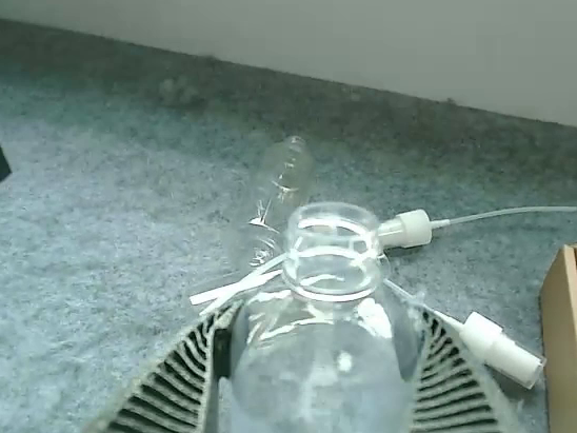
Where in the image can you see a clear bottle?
[325, 330]

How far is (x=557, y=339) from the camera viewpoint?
0.239 meters

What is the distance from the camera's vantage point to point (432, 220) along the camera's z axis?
0.334 m

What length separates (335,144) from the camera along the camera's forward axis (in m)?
0.401

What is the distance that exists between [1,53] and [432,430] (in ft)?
1.905

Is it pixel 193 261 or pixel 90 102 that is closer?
pixel 193 261

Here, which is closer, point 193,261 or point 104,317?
point 104,317

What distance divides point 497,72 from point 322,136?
0.559 feet

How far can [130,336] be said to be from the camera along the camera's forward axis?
26.3 cm

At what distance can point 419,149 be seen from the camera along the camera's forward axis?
15.68 inches

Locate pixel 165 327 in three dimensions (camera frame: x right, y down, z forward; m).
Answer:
(-0.068, 0.062, 0.268)

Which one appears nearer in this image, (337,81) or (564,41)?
(564,41)

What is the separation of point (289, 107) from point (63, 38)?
0.285 meters

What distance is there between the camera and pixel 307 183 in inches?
14.27

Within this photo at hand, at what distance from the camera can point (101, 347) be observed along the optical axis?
258 millimetres

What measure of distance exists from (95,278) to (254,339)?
0.212 metres

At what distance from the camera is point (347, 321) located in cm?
10.8

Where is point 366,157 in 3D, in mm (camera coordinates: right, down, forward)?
(65, -49, 388)
